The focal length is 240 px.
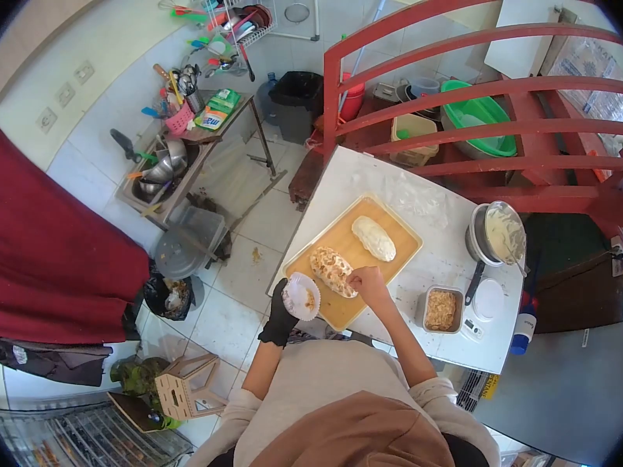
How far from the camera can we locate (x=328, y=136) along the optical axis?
2.651 feet

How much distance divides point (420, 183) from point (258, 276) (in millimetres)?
1077

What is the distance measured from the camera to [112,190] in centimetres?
81.0

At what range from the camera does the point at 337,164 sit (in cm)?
73.9

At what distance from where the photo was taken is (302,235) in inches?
25.83

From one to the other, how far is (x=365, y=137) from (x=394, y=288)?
1.147m

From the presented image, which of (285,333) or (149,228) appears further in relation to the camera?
(149,228)

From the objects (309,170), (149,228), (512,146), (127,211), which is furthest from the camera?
(309,170)

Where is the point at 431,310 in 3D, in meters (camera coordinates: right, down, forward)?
(0.301, 0.190, 0.524)

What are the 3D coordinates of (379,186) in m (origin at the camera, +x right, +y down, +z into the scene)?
(0.201, -0.139, 0.687)

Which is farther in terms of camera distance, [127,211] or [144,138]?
[127,211]

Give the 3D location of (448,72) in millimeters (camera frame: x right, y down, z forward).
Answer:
(780, -917, 968)

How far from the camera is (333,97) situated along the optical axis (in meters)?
0.661

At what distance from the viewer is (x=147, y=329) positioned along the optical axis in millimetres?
1273

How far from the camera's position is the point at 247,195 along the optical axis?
145.4 cm

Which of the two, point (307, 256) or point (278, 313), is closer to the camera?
point (278, 313)

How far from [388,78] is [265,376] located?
1.640 metres

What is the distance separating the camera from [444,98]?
0.510 meters

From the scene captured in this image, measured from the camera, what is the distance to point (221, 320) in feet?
4.325

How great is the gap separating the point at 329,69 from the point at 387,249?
528 millimetres

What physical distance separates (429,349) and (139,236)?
142.0cm

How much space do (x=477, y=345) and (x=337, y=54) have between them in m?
0.905

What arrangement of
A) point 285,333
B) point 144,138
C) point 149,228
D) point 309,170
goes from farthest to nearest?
point 309,170, point 149,228, point 144,138, point 285,333
